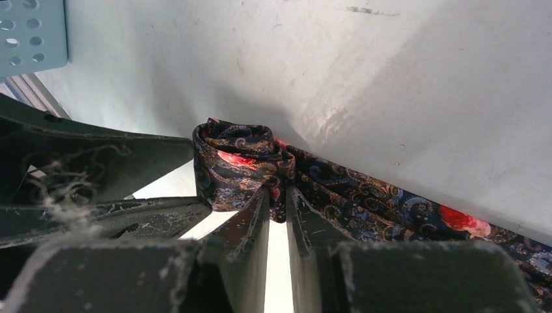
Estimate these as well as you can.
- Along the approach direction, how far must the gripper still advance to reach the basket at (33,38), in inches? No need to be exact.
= 5
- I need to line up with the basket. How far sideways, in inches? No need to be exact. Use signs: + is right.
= -7
